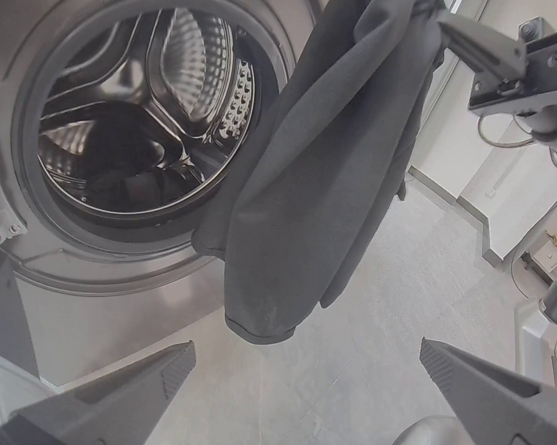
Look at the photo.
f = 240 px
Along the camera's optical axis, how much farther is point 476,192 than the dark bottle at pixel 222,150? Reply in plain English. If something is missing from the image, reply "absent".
absent
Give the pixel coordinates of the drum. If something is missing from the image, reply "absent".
146,118
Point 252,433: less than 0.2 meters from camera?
No
